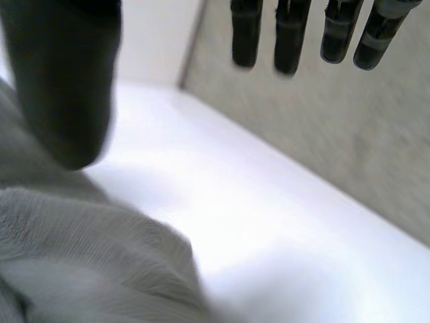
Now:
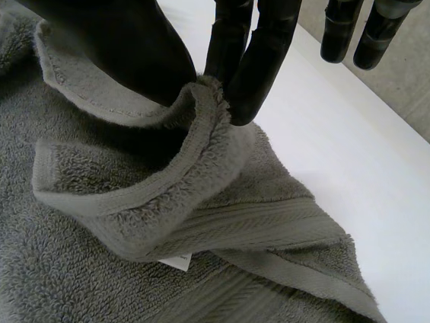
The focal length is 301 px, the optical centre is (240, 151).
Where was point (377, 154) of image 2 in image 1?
[308, 231]
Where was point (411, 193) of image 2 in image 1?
[347, 265]
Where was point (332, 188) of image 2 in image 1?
[267, 289]
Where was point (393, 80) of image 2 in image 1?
[309, 150]
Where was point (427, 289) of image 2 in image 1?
out of view
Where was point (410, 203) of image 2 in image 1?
[347, 277]
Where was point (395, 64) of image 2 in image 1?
[307, 136]
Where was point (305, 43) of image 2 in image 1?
[225, 131]
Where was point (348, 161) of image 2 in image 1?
[280, 251]
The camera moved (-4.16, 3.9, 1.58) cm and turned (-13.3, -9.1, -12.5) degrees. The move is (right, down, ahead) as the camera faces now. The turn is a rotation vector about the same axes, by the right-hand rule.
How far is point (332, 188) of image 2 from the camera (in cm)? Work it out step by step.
Same point in image 1: (267, 289)
Lens distortion: small
Without the rotation = (267, 289) rotated by (13.3, 9.1, 12.5) degrees = (290, 221)
Shift in x = 290 - 332 = -42 px
Pixels from centre = 290 - 240 = 50 px
Depth = (focal length × move right - pixels from centre × move ahead) / shift = (301 × (-4.16) - 50 × 1.58) / (-42) = (-1252.16 - 79) / (-42) = -1331.16 / (-42) = 31.7 cm
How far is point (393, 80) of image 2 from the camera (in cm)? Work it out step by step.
Same point in image 1: (309, 150)
Lens distortion: small
Without the rotation = (309, 150) rotated by (13.3, 9.1, 12.5) degrees = (370, 99)
Shift in x = 370 - 393 = -23 px
Pixels from centre = 370 - 240 = 130 px
Depth = (focal length × move right - pixels from centre × move ahead) / shift = (301 × (-4.16) - 130 × 1.58) / (-23) = (-1252.16 - 205.4) / (-23) = -1457.56 / (-23) = 63.4 cm
